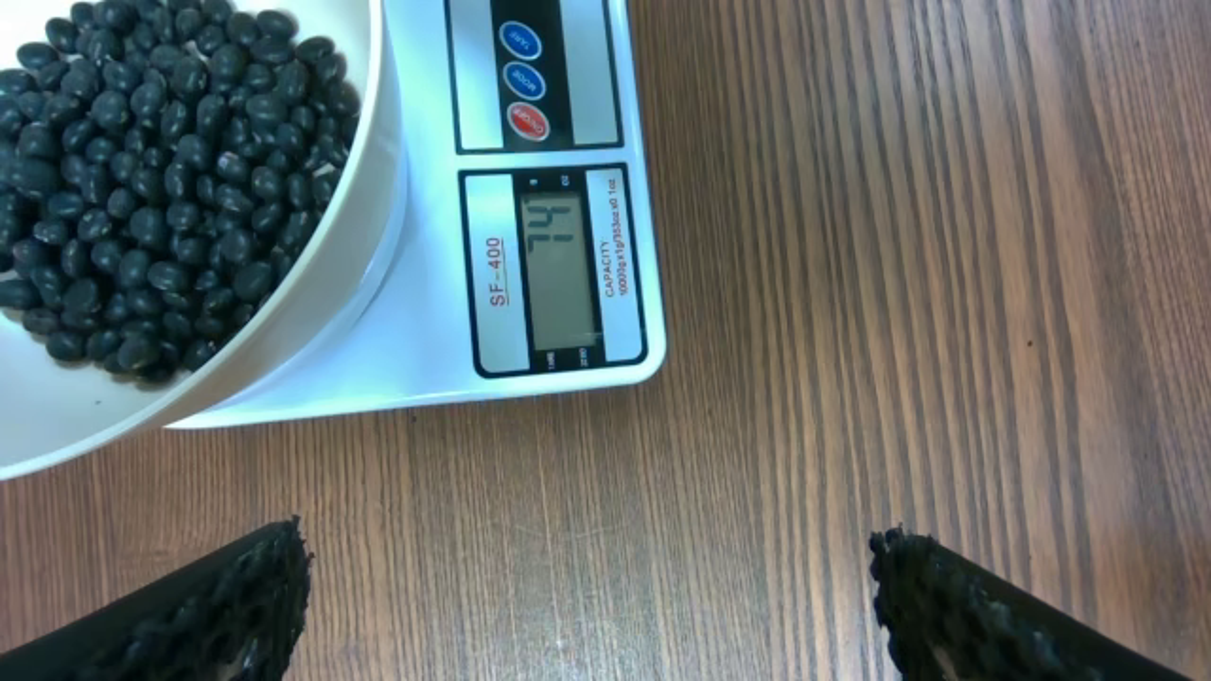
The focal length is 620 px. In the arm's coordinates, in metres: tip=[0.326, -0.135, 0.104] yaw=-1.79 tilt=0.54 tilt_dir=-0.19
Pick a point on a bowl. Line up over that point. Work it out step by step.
Bowl: at (69, 409)
Spot straight below the gripper: (610, 466)
Offset right in the picture ~ -0.142 m
Offset up in the picture ~ 0.020 m
Picture right, in the arm's axes = (cos(yaw), sin(yaw)) = (cos(-1.79), sin(-1.79)) = (-0.217, -0.976)
Picture up, in the arm's axes = (-sin(yaw), cos(yaw)) = (0.976, -0.217)
Move = offset right * picture right + offset up * picture up = -0.142 * (-0.217, -0.976) + 0.020 * (0.976, -0.217) = (0.050, 0.134) m
Goal = tip + move = (0.326, -0.135) + (0.050, 0.134) = (0.376, -0.001) m
Length of the move = sqrt(0.050**2 + 0.134**2) = 0.143 m
Lined up to begin with (within 0.02 m)? 0.143 >= 0.02, so no
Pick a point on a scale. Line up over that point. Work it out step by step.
Scale: at (506, 309)
Spot straight below the gripper: (610, 466)
Offset right in the picture ~ -0.034 m
Offset up in the picture ~ 0.052 m
Picture right, in the arm's axes = (cos(yaw), sin(yaw)) = (cos(-1.79), sin(-1.79)) = (-0.217, -0.976)
Picture up, in the arm's axes = (-sin(yaw), cos(yaw)) = (0.976, -0.217)
Move = offset right * picture right + offset up * picture up = -0.034 * (-0.217, -0.976) + 0.052 * (0.976, -0.217) = (0.058, 0.022) m
Goal = tip + move = (0.326, -0.135) + (0.058, 0.022) = (0.384, -0.113) m
Length of the move = sqrt(0.058**2 + 0.022**2) = 0.062 m
Lined up to begin with (within 0.02 m)? 0.062 >= 0.02, so no
